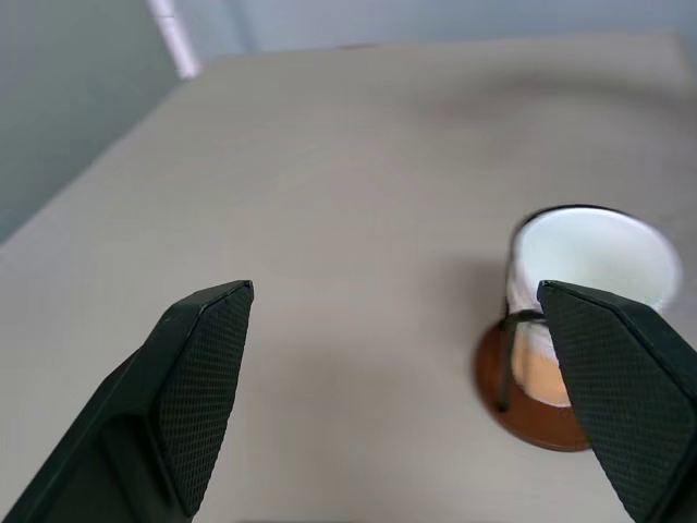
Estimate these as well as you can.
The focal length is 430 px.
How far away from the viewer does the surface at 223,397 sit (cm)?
about 8.3 centimetres
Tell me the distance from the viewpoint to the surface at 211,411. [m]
about 0.076 metres
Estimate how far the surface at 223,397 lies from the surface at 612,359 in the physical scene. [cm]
about 7.2 centimetres
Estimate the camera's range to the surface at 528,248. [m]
about 0.230 metres
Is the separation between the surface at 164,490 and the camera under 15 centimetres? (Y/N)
Y
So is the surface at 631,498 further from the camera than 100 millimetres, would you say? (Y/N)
N
